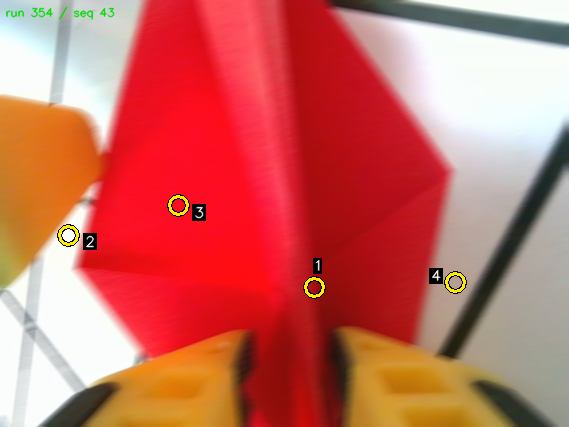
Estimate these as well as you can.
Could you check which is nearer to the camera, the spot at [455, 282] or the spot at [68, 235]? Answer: spot at [455, 282]
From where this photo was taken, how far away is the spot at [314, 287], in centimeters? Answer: 9.3
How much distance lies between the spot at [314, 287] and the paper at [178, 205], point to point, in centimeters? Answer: 4.4
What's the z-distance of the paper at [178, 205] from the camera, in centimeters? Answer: 9.9
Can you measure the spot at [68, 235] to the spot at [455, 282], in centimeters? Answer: 18.0
